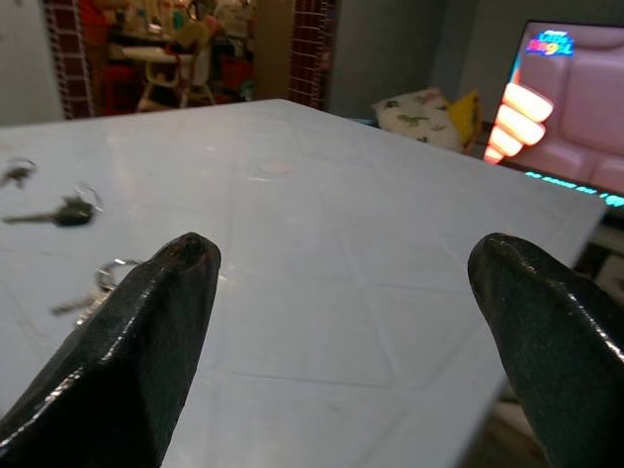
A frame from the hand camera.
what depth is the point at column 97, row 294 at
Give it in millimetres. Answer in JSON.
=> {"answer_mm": 315}
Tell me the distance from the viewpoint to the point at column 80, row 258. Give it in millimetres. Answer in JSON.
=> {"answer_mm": 356}
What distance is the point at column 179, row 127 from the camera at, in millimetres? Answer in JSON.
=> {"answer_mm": 793}
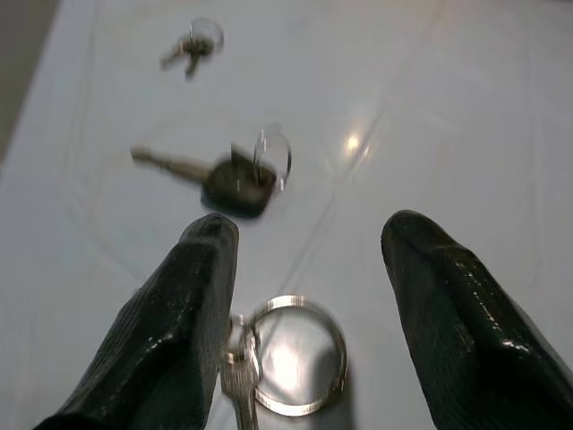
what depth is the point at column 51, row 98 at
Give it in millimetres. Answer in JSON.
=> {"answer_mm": 226}
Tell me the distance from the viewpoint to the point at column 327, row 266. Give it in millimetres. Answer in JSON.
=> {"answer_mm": 176}
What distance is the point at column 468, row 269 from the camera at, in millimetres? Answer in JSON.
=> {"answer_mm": 69}
